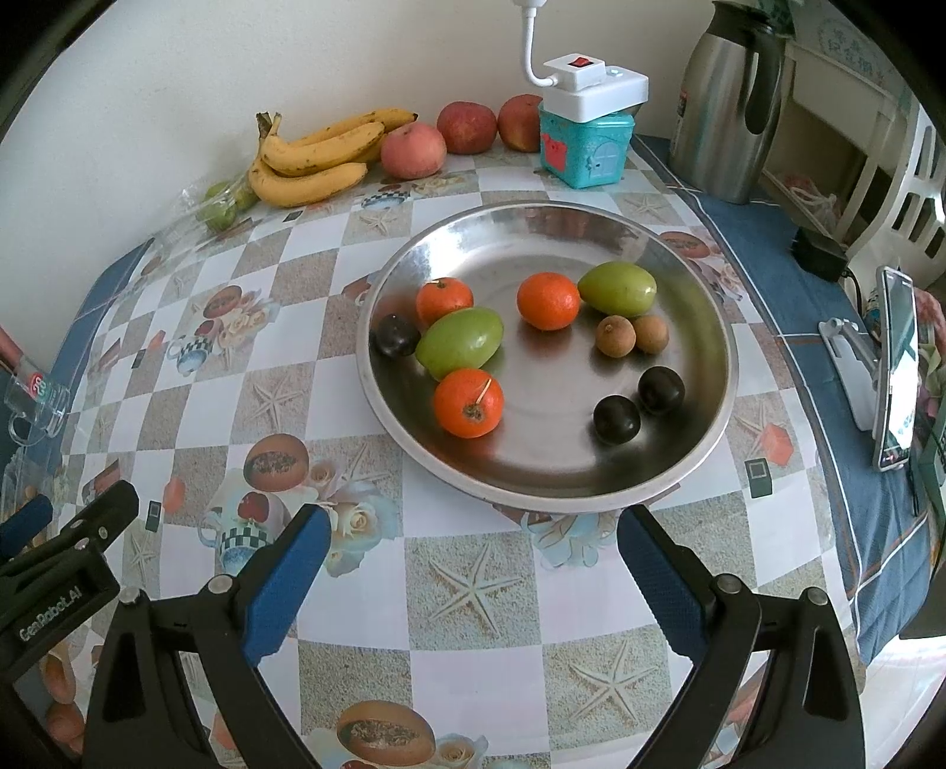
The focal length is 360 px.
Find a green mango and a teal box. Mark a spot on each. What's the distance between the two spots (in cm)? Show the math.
Green mango: pixel (465, 338), depth: about 19.5 cm
Teal box: pixel (583, 153), depth: about 26.5 cm
Offset across the image: about 22.5 cm
Depth offset = 26.5 - 19.5 = 7.0 cm
Distance = sqrt(offset across the image^2 + depth offset^2) = sqrt(22.5^2 + 7.0^2) = 23.6 cm
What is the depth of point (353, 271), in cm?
27.1
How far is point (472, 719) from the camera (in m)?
0.13
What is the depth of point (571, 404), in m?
0.20
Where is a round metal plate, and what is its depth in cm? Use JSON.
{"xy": [543, 458], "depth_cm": 18.9}
